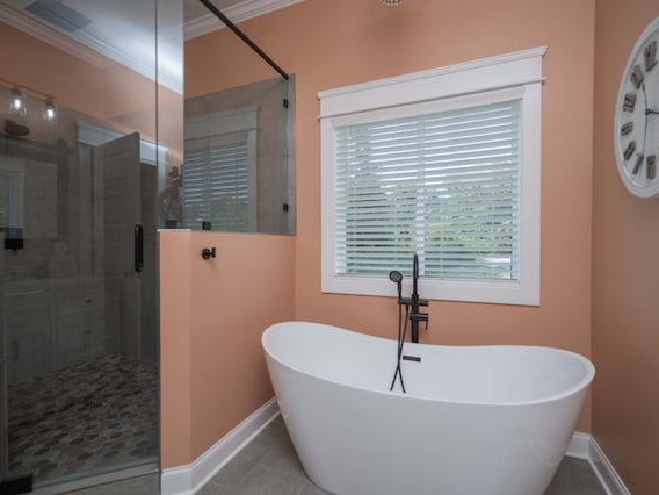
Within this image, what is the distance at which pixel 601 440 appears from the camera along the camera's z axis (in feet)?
5.11

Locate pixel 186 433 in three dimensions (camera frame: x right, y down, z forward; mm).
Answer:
(-682, 882, 1364)

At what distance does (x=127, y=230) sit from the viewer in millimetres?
1726

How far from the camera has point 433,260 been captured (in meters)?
1.97

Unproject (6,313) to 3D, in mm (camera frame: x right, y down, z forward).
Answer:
(-1426, 288, 1241)

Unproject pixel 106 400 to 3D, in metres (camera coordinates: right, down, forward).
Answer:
(-1.31, 0.89, 1.67)

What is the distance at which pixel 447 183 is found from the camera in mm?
1924

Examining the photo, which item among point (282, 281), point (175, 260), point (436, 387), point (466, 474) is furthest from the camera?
point (282, 281)

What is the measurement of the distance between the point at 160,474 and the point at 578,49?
304cm

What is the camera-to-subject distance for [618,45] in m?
1.41

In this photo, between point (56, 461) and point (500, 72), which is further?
point (500, 72)

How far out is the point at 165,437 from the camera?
134cm

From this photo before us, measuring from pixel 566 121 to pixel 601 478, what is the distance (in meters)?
1.85

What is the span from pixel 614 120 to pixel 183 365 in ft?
7.60

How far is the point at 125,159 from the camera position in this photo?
1.74 m

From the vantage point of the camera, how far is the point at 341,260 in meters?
2.19

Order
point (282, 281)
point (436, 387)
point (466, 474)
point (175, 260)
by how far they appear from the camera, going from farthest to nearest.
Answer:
point (282, 281)
point (436, 387)
point (175, 260)
point (466, 474)

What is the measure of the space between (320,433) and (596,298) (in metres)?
1.59

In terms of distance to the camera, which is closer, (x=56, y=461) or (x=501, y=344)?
(x=56, y=461)

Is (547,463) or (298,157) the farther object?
(298,157)

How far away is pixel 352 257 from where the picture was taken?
2.17m

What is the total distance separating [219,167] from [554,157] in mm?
1956

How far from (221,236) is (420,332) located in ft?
4.58
